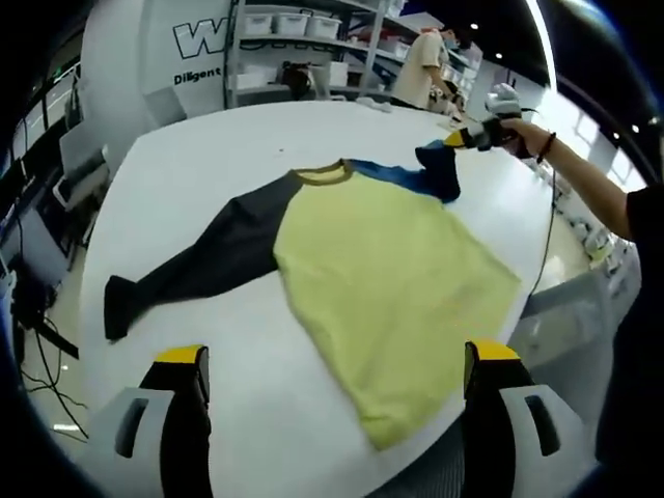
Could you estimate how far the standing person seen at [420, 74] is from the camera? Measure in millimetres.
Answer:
About 1130 mm
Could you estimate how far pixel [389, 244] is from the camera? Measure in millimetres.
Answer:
About 312 mm
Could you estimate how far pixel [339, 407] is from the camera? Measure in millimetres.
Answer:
About 167 mm
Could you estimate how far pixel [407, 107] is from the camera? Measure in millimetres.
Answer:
About 1356 mm
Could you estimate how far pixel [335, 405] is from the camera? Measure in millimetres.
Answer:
About 168 mm
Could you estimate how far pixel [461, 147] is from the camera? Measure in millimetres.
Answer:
About 349 mm
